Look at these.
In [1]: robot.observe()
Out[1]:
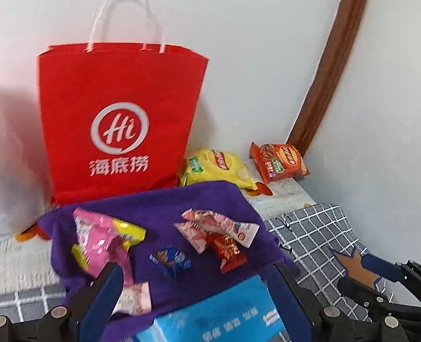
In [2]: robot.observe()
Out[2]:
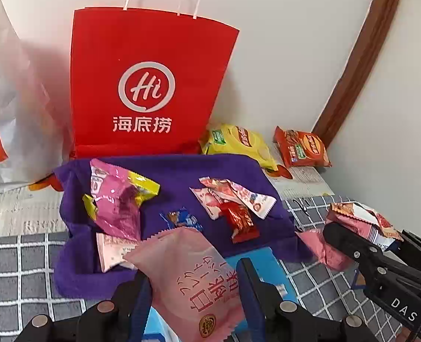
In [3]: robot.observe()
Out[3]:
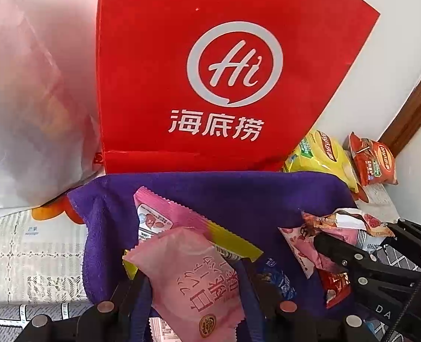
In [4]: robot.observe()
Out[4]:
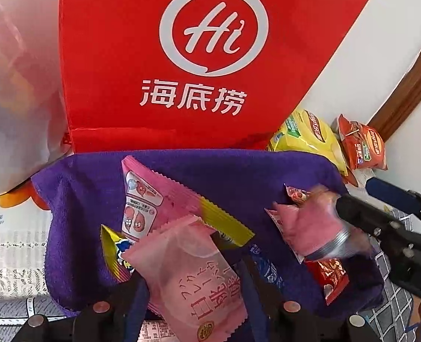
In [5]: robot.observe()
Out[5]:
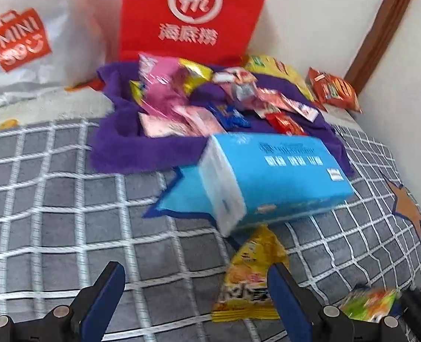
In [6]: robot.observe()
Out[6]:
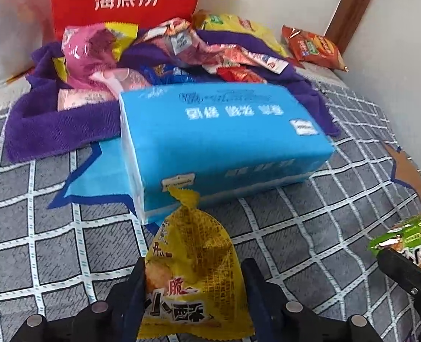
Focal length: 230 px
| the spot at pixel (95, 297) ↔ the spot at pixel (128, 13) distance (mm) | 369 |
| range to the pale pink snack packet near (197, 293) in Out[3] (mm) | 100 |
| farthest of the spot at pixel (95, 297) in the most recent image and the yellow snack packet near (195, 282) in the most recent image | spot at pixel (95, 297) in the most recent image |
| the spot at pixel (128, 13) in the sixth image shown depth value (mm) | 277 |
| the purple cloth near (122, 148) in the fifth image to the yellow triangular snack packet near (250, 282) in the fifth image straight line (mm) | 166 |
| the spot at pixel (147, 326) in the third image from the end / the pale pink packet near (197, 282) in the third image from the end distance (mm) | 70 |
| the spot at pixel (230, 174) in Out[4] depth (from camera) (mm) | 250 |
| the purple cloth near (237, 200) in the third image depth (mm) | 266 |
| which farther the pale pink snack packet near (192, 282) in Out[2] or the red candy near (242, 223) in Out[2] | red candy |
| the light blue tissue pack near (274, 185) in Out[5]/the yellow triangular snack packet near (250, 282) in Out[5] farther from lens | light blue tissue pack |
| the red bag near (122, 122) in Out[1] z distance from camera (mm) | 303 |
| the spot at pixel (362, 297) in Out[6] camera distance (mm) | 146 |
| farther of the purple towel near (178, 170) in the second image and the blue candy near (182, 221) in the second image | purple towel |
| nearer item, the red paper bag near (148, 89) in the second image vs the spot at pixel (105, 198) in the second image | spot at pixel (105, 198) in the second image |
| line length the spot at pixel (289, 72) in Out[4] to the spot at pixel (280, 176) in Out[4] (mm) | 134 |
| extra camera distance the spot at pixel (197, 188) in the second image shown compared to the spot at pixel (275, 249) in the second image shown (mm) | 82 |
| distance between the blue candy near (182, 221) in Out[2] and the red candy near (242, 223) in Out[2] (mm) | 94 |
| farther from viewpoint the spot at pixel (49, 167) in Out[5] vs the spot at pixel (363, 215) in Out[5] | spot at pixel (363, 215) in Out[5] |
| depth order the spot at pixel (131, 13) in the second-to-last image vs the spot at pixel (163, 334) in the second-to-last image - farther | spot at pixel (131, 13) in the second-to-last image |
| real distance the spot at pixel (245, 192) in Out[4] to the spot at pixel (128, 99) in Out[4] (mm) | 156 |
